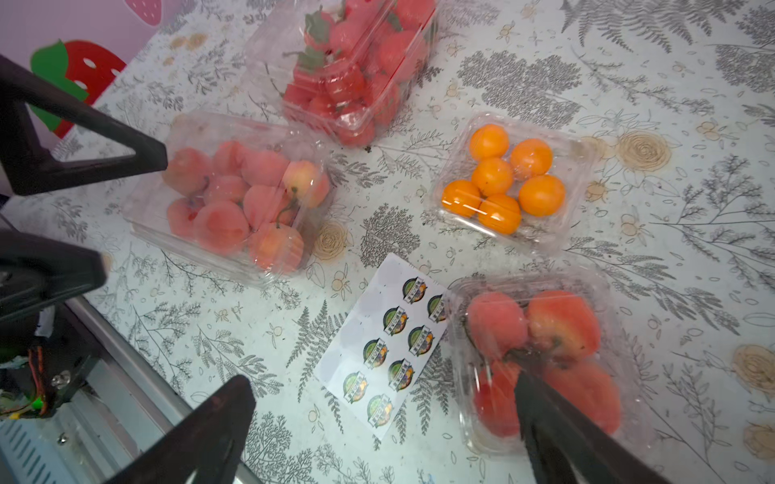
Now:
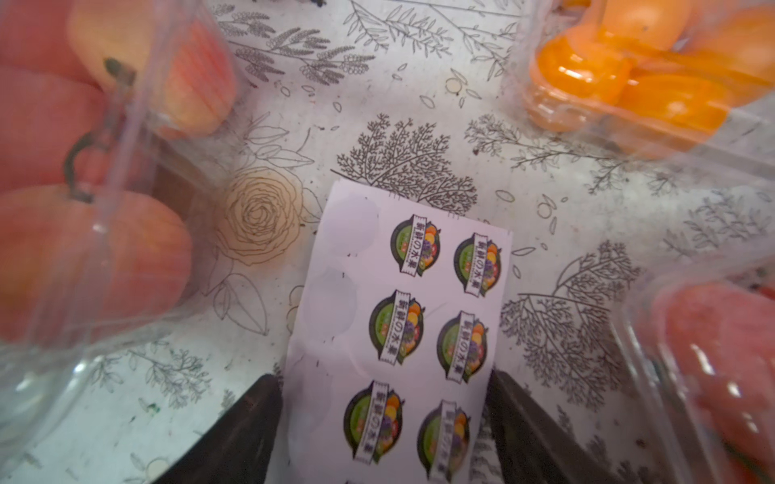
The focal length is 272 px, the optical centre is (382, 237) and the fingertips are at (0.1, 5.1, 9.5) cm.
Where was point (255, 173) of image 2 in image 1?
[330, 223]
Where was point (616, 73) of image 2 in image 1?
[470, 203]
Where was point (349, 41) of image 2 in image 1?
[378, 169]
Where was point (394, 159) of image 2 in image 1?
[387, 223]
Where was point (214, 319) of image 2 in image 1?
[306, 278]
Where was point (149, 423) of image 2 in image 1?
[277, 313]
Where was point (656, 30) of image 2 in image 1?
[492, 184]
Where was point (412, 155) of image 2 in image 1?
[395, 222]
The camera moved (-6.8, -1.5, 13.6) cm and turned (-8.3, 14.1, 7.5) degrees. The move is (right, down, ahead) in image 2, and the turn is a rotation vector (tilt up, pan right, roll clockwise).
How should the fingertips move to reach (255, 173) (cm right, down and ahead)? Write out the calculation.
Match in image 1: (330, 223)
Lens distortion: small
Without the rotation = (330, 223) rotated by (8.3, -14.1, -7.5) degrees = (250, 192)
Parallax in y = 192 - 173 = 19 px
Pixels from centre = 192 - 237 = -45 px
Depth = (focal length * move down - pixels from centre * move ahead) / parallax = (272 * (-1.5) - (-45) * 13.6) / 19 = (-408 - (-612)) / 19 = 204 / 19 = 10.7 cm
Right of the camera: about -5.0 cm
Down from the camera: about -2.3 cm
Offset = (right, down, depth) - fingertips = (-5.0, -2.3, 10.7) - (0.1, 5.1, 9.5) = (-5.1, -7.4, 1.2) cm
If I closed now, would that point be between the fingertips? no
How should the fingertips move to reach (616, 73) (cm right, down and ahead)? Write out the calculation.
Match in image 1: (470, 203)
Lens distortion: small
Without the rotation = (470, 203) rotated by (8.3, -14.1, -7.5) degrees = (394, 158)
Parallax in x = 394 - 616 = -222 px
Pixels from centre = 394 - 382 = 12 px
Depth = (focal length * move right - pixels from centre * move ahead) / parallax = (272 * (-6.8) - 12 * 13.6) / (-222) = (-1849.6 - 163.2) / (-222) = -2012.8 / (-222) = 9.1 cm
Right of the camera: about 7.8 cm
Down from the camera: about -5.1 cm
Offset = (right, down, depth) - fingertips = (7.8, -5.1, 9.1) - (0.1, 5.1, 9.5) = (7.7, -10.2, -0.4) cm
If I closed now, would that point be between the fingertips? no
